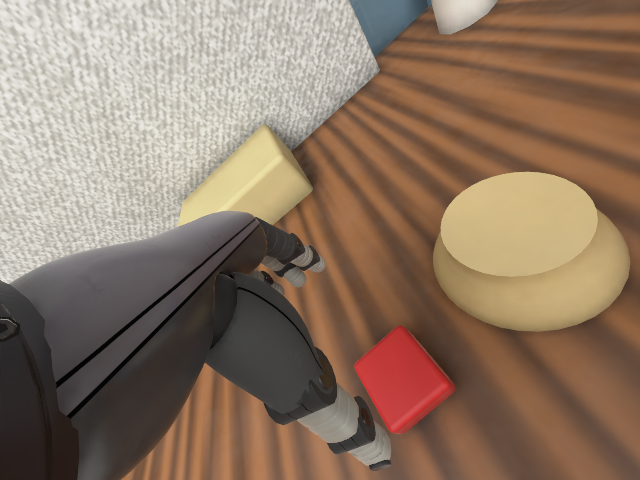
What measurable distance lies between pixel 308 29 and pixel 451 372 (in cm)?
59.5

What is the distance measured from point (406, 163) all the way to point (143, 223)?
2.001 feet

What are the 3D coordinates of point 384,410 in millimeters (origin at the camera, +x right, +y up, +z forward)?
(50, -133, 199)

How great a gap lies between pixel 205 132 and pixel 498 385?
61.2 centimetres

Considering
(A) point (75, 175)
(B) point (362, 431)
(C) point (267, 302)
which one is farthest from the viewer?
(A) point (75, 175)

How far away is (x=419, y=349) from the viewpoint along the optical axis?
208 millimetres

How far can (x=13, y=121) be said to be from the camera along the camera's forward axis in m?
0.44

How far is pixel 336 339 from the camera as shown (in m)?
0.28

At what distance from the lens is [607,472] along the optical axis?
143 mm

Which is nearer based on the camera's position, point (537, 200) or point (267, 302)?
point (267, 302)

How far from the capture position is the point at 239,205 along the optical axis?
446 millimetres

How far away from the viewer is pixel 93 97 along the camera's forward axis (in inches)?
17.85

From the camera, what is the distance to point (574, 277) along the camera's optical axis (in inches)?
6.54

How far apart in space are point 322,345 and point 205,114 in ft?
1.64

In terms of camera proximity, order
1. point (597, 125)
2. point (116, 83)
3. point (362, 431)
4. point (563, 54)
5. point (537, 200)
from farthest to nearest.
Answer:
point (116, 83) → point (563, 54) → point (597, 125) → point (537, 200) → point (362, 431)

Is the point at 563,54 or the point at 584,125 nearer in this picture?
the point at 584,125

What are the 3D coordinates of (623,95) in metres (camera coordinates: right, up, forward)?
(0.288, 0.137, 0.242)

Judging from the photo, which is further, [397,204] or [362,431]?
[397,204]

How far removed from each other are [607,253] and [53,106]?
751mm

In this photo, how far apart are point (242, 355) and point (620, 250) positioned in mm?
249

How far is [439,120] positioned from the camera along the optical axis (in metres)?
0.37

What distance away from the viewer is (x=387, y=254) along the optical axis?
0.995 feet

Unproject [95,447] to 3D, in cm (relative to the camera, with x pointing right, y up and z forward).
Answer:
(-3.5, -3.2, 4.0)
